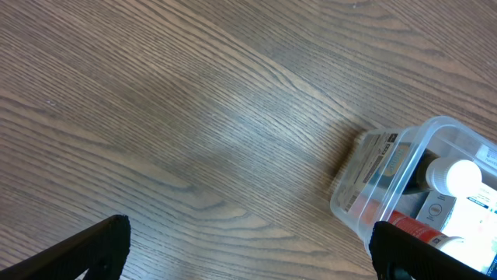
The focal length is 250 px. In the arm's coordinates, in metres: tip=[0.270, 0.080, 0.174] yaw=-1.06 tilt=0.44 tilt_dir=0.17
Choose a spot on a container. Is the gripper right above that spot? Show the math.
Container: at (371, 180)
Going straight down, the gripper lands at: (221, 164)
Error right in the image ≈ 0.133 m
Error up in the image ≈ -0.007 m
Image right, in the arm's axes = (cos(yaw), sin(yaw)) = (cos(-1.06), sin(-1.06)) = (0.489, -0.872)
Image up, in the arm's axes = (-sin(yaw), cos(yaw)) = (0.872, 0.489)
Move = error right × image right + error up × image up = 0.133 × (0.489, -0.872) + (-0.007) × (0.872, 0.489) = (0.059, -0.119) m
Goal = tip + move = (0.270, 0.080) + (0.059, -0.119) = (0.329, -0.039) m
Length of the move = √(0.059² + (-0.119)²) = 0.133 m
Lined up (within 0.02 m)? 0.133 ≥ 0.02, so no
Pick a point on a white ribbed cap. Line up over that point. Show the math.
White ribbed cap: at (453, 173)
Going straight down, the gripper lands at: (221, 164)
Error right in the image ≈ 0.166 m
Error up in the image ≈ 0.007 m (measured in the arm's xy plane; from this camera angle, the point appears below the landing spot)
Image right, in the arm's axes = (cos(yaw), sin(yaw)) = (cos(-1.06), sin(-1.06)) = (0.489, -0.872)
Image up, in the arm's axes = (-sin(yaw), cos(yaw)) = (0.872, 0.489)
Move = error right × image right + error up × image up = 0.166 × (0.489, -0.872) + 0.007 × (0.872, 0.489) = (0.087, -0.141) m
Goal = tip + move = (0.270, 0.080) + (0.087, -0.141) = (0.357, -0.061) m
Length of the move = √(0.087² + (-0.141)²) = 0.166 m
Lined up before the move (within 0.02 m)? 0.166 ≥ 0.02, so no
